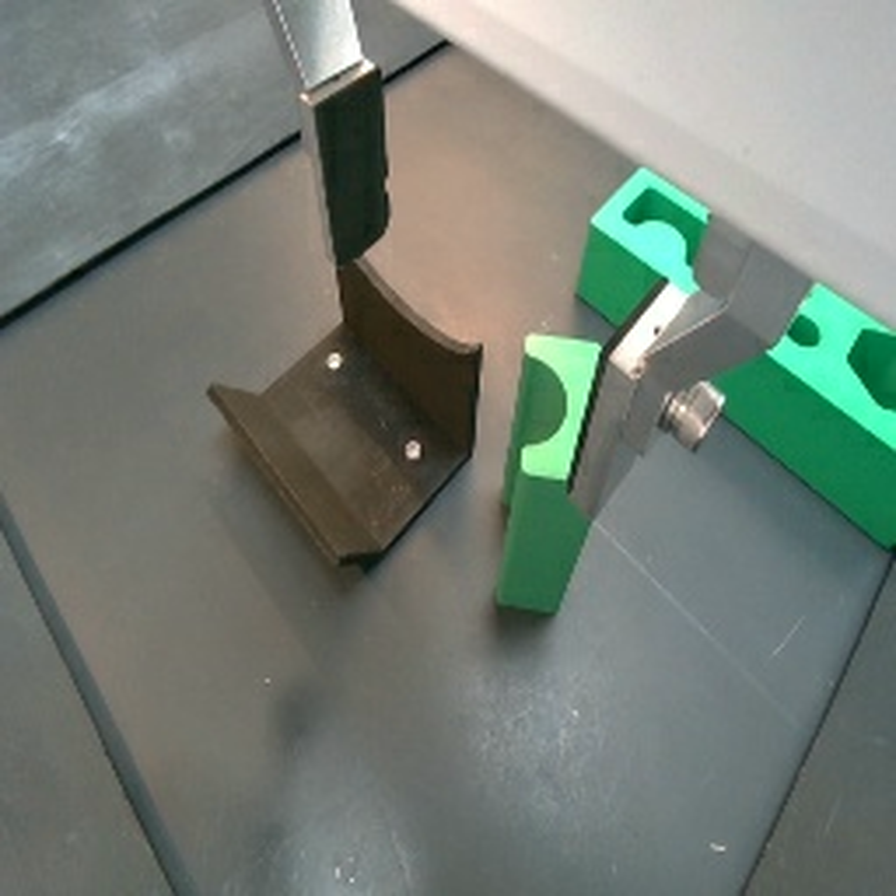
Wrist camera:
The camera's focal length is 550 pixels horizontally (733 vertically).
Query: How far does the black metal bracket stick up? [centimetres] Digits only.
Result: 6.0
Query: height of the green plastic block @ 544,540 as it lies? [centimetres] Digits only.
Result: 10.1
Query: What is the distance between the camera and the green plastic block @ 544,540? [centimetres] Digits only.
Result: 25.1
